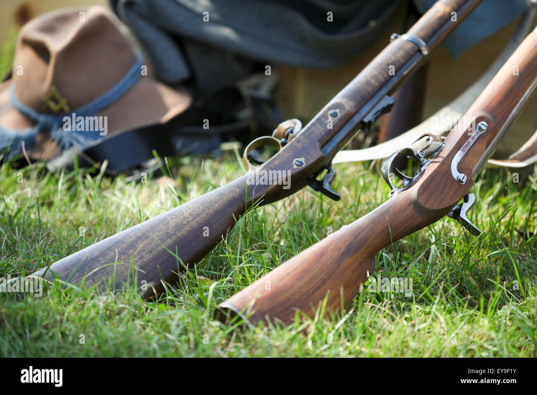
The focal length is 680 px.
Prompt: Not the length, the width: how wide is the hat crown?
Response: That'd be about 7 inches.

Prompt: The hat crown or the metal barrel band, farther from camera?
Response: The hat crown is the farther one.

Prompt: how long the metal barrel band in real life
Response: Approximately 2 inches.

